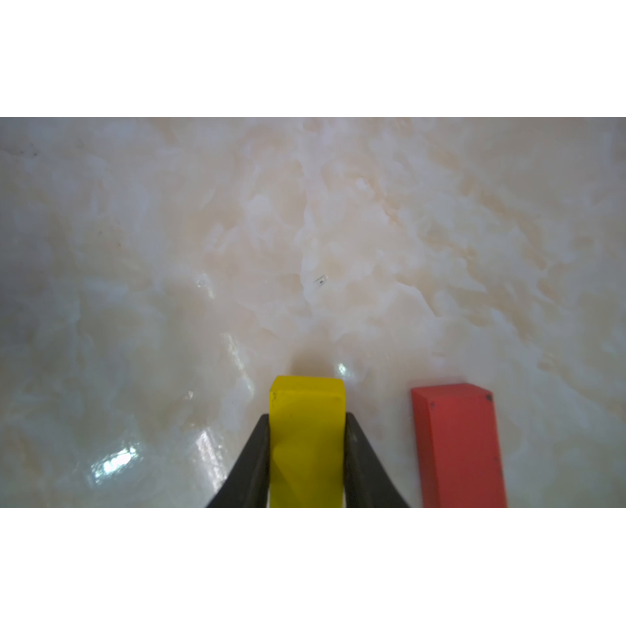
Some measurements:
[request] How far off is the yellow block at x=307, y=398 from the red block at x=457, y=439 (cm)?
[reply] About 6.9 cm.
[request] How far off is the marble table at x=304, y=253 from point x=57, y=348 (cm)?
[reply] About 13.5 cm.
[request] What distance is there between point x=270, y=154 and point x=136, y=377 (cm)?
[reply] About 12.9 cm.
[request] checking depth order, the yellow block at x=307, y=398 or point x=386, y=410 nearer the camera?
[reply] The yellow block at x=307, y=398.
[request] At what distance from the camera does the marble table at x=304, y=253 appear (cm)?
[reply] About 11.5 cm.
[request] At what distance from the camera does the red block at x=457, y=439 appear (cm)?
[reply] About 9.5 cm.
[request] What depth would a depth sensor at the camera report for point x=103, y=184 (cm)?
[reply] About 11.8 cm.
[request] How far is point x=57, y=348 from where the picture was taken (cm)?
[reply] About 11.2 cm.
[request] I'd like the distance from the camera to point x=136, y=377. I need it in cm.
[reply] About 11.1 cm.
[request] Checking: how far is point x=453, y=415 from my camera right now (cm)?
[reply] About 9.5 cm.
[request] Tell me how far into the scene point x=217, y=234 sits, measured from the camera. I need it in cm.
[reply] About 11.6 cm.
